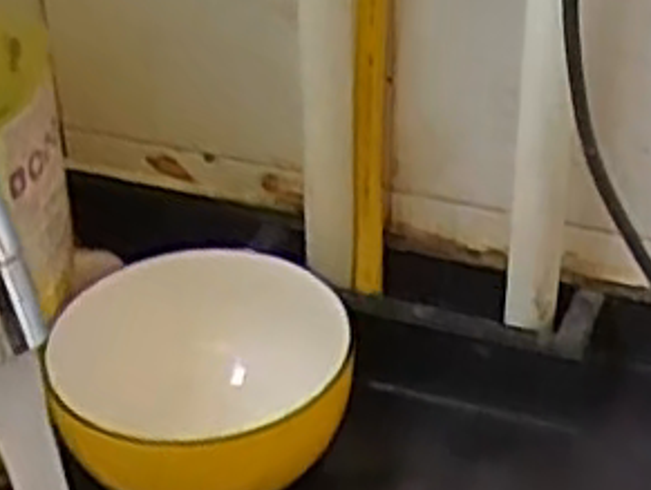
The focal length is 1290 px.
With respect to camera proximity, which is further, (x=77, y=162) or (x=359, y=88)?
(x=77, y=162)

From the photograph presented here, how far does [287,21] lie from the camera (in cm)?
63.2

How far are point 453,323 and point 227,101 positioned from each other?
0.563 ft

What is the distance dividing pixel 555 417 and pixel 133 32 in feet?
0.964

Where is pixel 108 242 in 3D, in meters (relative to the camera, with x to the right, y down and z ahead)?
(-0.124, -0.002, 0.752)

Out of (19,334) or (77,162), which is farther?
(77,162)

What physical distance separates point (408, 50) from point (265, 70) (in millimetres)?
77

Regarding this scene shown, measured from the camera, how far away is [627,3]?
22.13 inches

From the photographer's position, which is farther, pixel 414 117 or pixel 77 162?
pixel 77 162

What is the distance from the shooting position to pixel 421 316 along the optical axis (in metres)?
0.642

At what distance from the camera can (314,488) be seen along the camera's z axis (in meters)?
0.607

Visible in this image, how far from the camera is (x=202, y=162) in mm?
730

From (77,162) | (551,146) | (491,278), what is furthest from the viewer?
(77,162)

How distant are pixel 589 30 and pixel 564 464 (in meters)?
0.211

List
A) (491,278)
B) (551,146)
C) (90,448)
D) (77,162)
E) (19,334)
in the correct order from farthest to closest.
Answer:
(77,162) → (491,278) → (551,146) → (90,448) → (19,334)

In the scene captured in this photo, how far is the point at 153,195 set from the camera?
0.744 meters

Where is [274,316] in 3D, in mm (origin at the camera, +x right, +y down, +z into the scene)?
(-24, 34, 624)

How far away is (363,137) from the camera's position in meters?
0.658

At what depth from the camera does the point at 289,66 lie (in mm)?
650

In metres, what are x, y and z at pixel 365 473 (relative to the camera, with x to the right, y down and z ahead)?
(0.020, 0.109, 0.625)

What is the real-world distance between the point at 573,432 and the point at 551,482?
0.029m

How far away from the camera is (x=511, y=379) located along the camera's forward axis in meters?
0.644

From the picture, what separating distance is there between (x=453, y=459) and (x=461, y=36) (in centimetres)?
20.6
